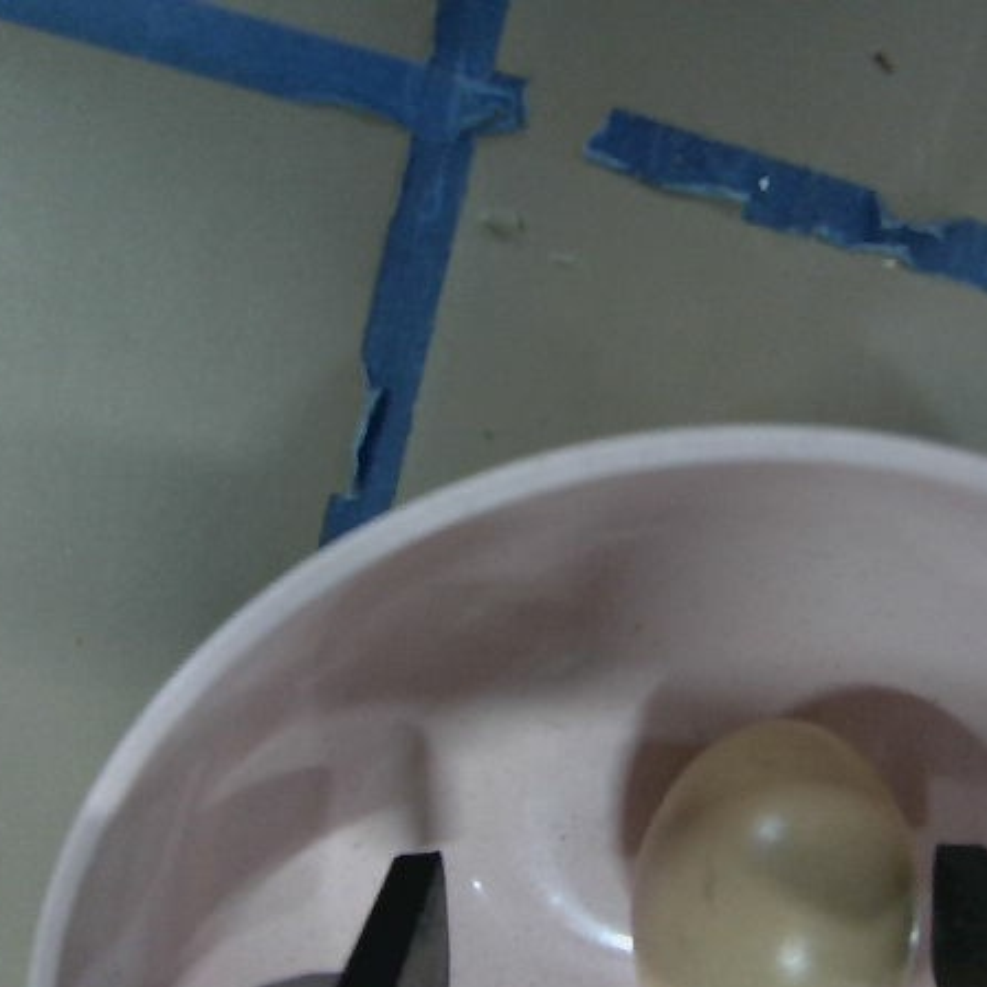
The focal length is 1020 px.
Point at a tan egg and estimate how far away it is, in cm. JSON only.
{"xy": [777, 882], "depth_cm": 14.0}
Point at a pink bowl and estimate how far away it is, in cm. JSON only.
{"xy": [339, 662], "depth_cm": 15.4}
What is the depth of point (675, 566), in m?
0.16
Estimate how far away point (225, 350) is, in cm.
15.5
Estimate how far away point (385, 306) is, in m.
0.15
